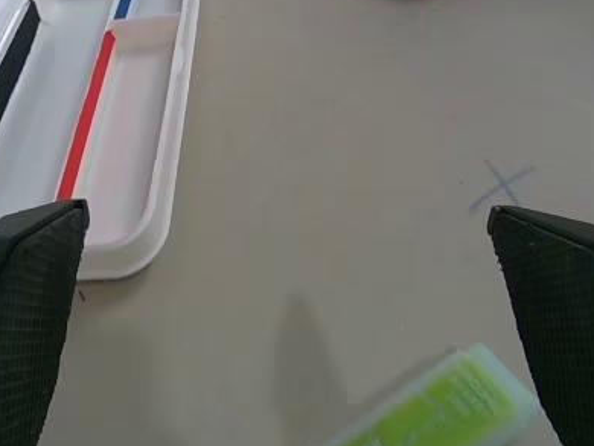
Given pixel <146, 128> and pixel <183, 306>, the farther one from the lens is pixel <146, 128>.
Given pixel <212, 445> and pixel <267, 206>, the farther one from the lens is pixel <267, 206>.
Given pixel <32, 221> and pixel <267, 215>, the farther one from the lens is pixel <267, 215>.
